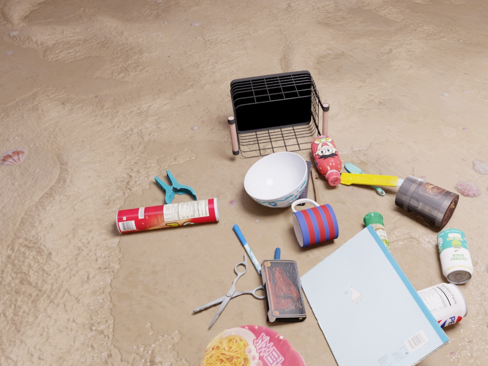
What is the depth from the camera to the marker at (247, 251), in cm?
96.4
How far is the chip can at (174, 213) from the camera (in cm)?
101.5
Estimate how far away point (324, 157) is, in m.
1.079
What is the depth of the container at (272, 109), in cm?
116.4
